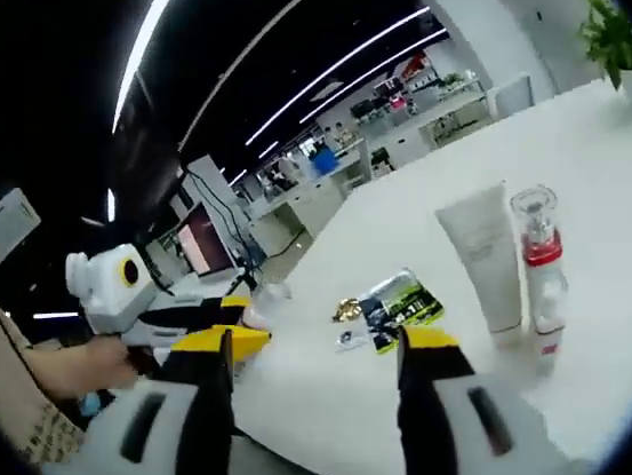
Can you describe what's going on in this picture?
A gripper with yellow-tipped black jaws is reaching over a white table in an office, with a few small items on it, including a squeeze tube, a clear-capped bottle and some shiny packets. Someone's arm and another white, black and yellow device are on the left. Behind them are desks, a monitor and long strip lights on a dark ceiling.
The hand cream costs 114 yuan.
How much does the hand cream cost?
The hand cream costs 114 yuan.
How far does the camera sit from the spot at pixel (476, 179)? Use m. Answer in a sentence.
Relative to the camera, the spot at pixel (476, 179) sits at a depth of 0.53 m.
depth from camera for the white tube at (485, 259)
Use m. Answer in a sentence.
Measured from the camera, the white tube at (485, 259) is 0.16 m away.
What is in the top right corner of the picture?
A green leafy plant
